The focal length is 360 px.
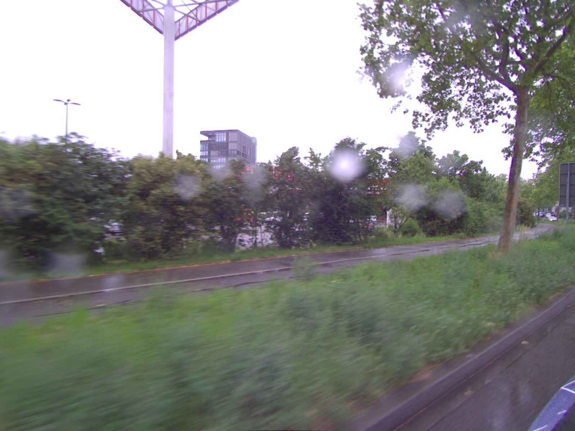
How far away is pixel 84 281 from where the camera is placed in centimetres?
897

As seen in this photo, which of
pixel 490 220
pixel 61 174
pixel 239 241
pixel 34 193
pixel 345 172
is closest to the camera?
pixel 34 193

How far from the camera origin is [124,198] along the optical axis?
452 inches

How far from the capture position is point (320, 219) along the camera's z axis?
17076mm

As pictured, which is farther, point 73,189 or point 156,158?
point 156,158

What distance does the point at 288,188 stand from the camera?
14110mm

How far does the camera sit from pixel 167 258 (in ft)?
33.7

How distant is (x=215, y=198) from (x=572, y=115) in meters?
12.7

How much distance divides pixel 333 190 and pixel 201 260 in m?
7.66

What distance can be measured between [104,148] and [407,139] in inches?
1225

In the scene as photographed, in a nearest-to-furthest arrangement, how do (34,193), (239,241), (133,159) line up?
(34,193), (133,159), (239,241)

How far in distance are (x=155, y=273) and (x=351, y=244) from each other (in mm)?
10644

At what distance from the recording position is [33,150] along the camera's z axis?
8.80 metres

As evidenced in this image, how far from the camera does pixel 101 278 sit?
8553 mm

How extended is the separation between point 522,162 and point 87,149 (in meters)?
12.2

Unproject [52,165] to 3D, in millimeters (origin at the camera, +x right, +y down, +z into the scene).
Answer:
(-5690, -1170, 8603)

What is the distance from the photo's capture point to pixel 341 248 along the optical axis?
1463cm

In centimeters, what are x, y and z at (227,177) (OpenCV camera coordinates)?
(-194, -119, 1161)

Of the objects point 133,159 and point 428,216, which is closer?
point 133,159

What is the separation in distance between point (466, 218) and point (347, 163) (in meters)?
12.8

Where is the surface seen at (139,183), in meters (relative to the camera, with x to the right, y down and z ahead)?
(-4.12, -0.86, 9.89)

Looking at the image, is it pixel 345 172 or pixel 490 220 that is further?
pixel 490 220

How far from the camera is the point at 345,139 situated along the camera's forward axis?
51.6ft
